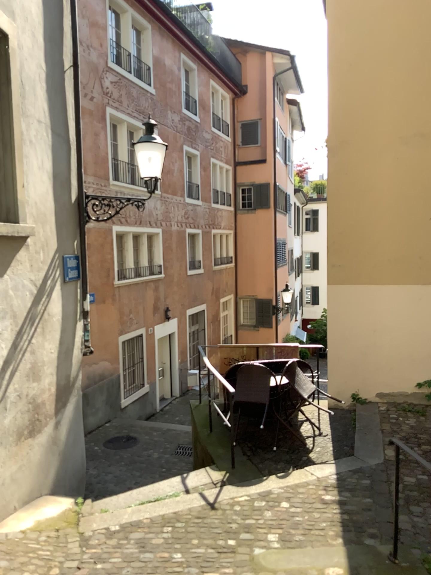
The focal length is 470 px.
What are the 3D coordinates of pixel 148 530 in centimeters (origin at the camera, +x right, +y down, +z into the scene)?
(-54, 193, 374)

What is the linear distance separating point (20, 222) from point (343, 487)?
12.7 ft

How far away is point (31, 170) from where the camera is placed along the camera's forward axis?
4508 millimetres

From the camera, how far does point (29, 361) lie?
14.9ft

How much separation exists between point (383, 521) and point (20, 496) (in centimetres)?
320

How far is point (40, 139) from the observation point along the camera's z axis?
4762 millimetres

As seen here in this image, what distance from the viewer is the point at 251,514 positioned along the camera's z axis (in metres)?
4.06

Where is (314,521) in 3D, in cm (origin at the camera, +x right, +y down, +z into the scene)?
(79, 189, 380)

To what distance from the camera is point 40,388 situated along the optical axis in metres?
4.93

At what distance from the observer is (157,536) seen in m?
3.55

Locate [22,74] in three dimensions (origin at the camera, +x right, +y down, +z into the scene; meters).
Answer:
(-1.76, -1.92, 4.28)

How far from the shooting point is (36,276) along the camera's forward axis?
4.68 metres

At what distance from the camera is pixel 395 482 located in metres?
3.17

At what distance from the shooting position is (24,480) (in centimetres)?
447
